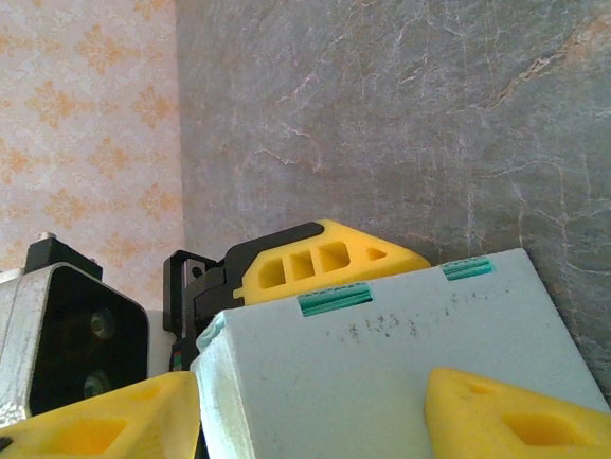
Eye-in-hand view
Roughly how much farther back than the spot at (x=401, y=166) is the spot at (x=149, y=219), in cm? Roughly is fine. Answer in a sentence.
The spot at (x=149, y=219) sits 45 cm further back.
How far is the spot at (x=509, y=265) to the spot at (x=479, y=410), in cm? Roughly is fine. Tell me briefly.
About 7 cm.
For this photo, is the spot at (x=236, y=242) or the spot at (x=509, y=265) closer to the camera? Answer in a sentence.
The spot at (x=509, y=265) sits closer.
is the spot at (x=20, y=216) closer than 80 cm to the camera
Yes.
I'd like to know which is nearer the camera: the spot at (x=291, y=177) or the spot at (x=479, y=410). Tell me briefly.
The spot at (x=479, y=410), by the look of it.
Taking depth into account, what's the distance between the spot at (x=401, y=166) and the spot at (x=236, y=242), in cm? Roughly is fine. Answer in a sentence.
It's about 26 cm.
